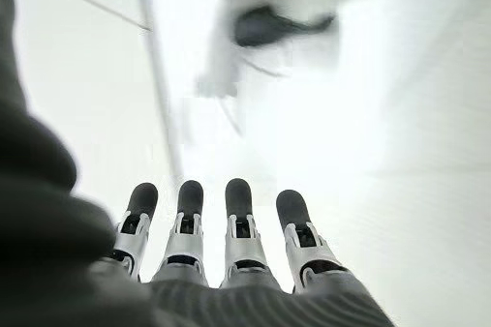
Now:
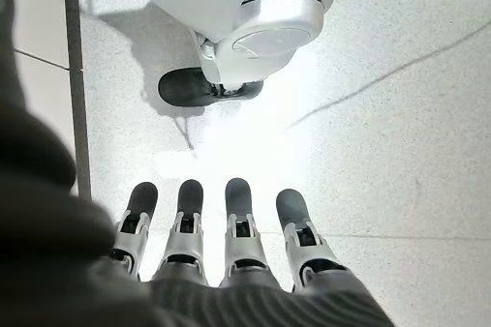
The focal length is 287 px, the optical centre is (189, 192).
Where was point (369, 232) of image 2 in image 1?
[459, 167]
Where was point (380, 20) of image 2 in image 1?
out of view
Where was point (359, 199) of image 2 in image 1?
[447, 131]
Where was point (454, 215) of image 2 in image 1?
out of view
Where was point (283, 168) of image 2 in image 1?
[356, 105]
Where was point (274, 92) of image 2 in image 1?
[344, 22]
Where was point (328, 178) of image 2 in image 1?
[410, 110]
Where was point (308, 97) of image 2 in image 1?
[384, 22]
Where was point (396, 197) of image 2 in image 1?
out of view
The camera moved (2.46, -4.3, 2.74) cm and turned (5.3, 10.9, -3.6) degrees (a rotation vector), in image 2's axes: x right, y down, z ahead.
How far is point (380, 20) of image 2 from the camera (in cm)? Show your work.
In image 1: out of view, so can't triangulate
Estimated depth: about 48.1 cm
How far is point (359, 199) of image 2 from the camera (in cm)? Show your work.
In image 1: (447, 131)
Lens distortion: small
With the camera's turn undone = (447, 131) rotated by (-5.3, -10.9, 3.6) degrees = (362, 177)
Shift in y = 177 - 199 = -22 px
Pixels from centre = 177 - 192 = -15 px
Depth = (focal length * move down - pixels from centre * move ahead) / shift = (287 * (-4.3) - (-15) * 2.74) / (-22) = (-1234.1 - (-41.1)) / (-22) = -1193 / (-22) = 54.2 cm
